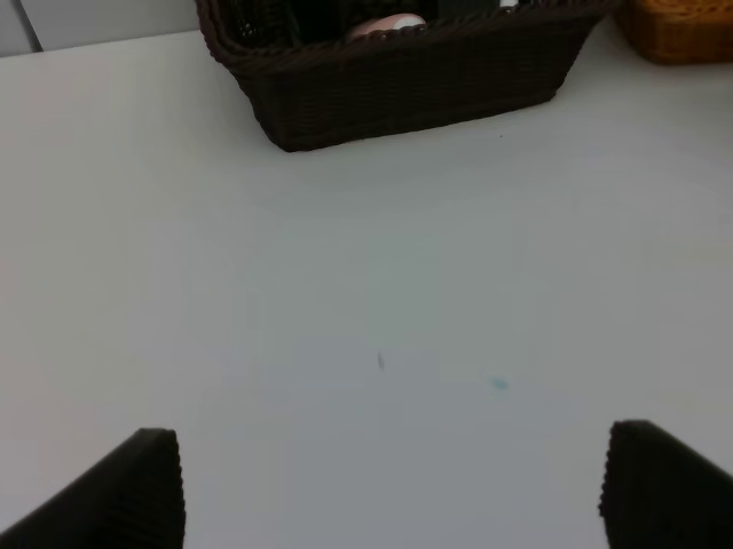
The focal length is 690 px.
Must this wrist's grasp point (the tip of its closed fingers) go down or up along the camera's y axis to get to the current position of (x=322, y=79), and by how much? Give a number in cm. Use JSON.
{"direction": "up", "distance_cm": 15.9}

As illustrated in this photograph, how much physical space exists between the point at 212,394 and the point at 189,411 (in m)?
0.01

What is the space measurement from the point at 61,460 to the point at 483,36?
1.154ft

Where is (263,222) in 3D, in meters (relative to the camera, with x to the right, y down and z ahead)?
(-0.073, -0.038, 0.465)

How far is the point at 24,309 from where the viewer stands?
0.42 meters

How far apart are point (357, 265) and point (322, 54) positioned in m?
0.13

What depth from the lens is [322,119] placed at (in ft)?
1.61

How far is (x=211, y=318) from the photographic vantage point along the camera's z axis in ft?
1.35

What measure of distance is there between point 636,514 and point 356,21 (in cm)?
53.7

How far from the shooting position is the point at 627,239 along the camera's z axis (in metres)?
0.45

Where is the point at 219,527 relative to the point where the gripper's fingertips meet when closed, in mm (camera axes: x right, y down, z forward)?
(-75, 86, 202)

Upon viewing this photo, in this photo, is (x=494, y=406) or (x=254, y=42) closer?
(x=494, y=406)

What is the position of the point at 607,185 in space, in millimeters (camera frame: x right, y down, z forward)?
(161, -64, 481)

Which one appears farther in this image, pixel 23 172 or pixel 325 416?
pixel 23 172

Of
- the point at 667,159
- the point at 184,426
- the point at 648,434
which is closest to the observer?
the point at 648,434

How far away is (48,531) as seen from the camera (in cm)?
8.6

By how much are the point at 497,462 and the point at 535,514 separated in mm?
30

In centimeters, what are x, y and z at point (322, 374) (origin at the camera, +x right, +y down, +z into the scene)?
(-2.8, 5.3, 38.2)

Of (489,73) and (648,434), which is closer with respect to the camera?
(648,434)

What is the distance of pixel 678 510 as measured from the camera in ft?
0.32

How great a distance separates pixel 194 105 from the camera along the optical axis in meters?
0.55

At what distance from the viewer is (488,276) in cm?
42.7

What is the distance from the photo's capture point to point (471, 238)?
1.475ft

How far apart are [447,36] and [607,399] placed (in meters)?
0.24

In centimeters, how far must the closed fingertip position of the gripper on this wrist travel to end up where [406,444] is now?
23.5

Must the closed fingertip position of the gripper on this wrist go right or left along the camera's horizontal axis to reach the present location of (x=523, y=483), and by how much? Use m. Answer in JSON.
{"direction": "right", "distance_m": 0.069}

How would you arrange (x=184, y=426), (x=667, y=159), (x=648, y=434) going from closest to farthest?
1. (x=648, y=434)
2. (x=184, y=426)
3. (x=667, y=159)
